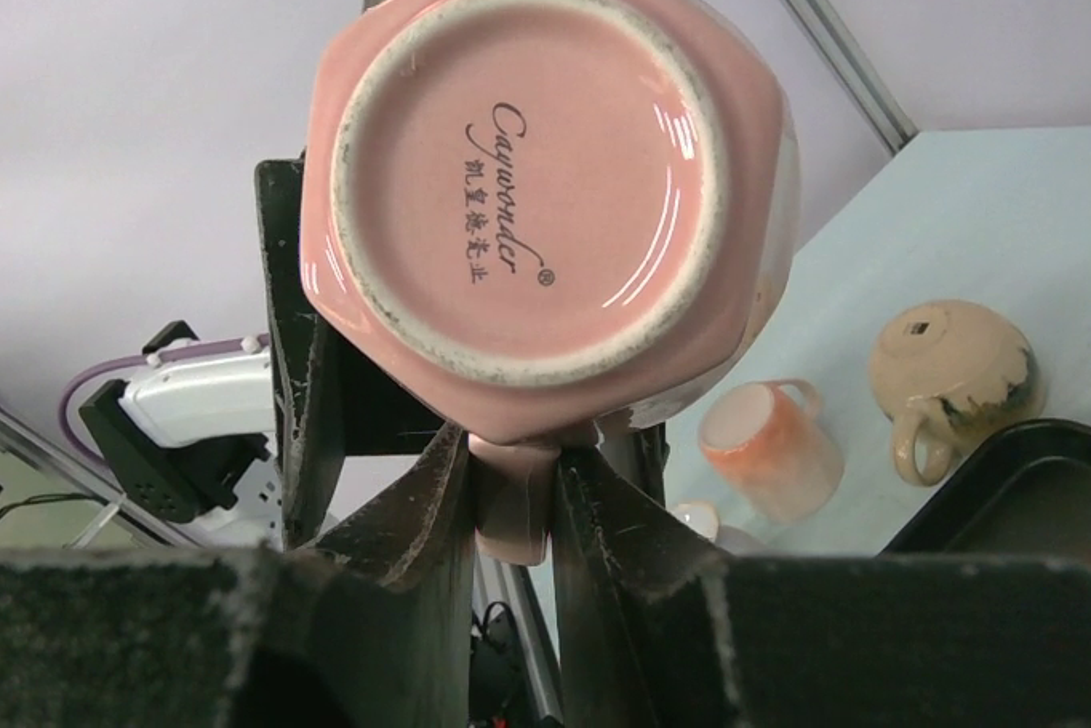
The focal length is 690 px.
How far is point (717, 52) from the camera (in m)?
0.080
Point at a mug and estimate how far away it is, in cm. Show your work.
Location: (763, 440)
Opposite edges: (728, 392), (831, 495)
Span in pixels = √((831 − 728)² + (495 − 392)²) = 146 px
Physical span ≈ 11.4 cm
Distance = focal length × physical span / span in pixels = 690 × 11.4 / 146 = 53.9 cm
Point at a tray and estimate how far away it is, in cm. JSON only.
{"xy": [1064, 492], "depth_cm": 42.0}
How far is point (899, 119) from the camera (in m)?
0.860
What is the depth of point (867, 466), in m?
0.543
